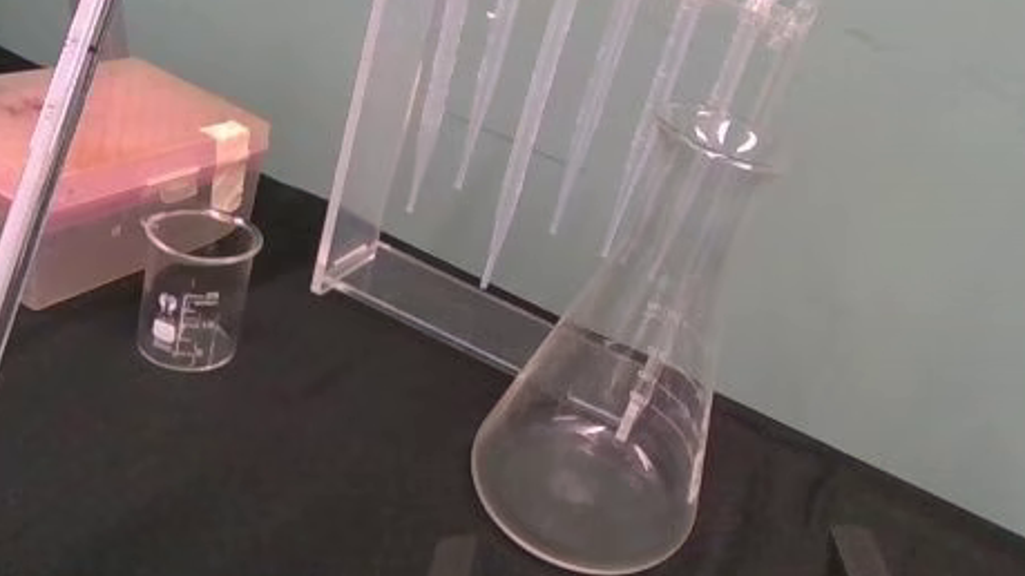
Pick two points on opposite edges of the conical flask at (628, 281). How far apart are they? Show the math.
Physical size ≈ 15.6 cm
Endpoints: (565, 566), (666, 110)
Apparent size = √((666 − 565)² + (566 − 110)²) = 467 px
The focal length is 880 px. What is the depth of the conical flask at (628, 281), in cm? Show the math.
Depth = focal length × physical size / apparent size = 880 × 15.6 / 467 = 29.4 cm
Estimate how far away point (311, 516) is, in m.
0.285
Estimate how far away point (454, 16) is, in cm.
36.5
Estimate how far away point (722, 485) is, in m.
0.366
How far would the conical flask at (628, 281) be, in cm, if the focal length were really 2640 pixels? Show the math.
Depth = focal length × physical size / apparent size = 2640 × 15.6 / 467 = 88.2 cm
